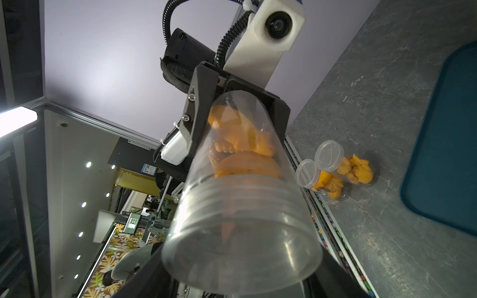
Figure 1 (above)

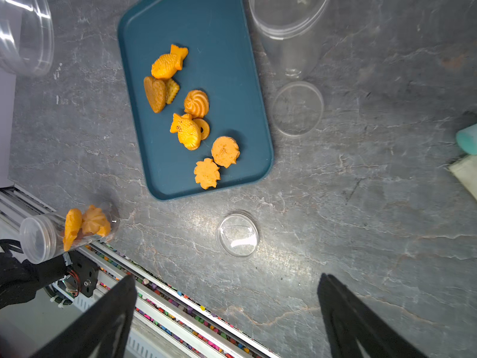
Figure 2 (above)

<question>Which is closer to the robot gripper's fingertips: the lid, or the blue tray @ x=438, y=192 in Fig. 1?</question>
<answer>lid</answer>
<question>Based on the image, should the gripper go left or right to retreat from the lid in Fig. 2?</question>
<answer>left</answer>
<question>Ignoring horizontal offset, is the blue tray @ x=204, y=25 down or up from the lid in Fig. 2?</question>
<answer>up</answer>
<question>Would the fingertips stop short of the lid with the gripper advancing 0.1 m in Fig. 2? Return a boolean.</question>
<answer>True</answer>
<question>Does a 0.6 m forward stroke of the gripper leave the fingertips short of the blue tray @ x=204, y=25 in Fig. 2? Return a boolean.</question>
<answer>False</answer>
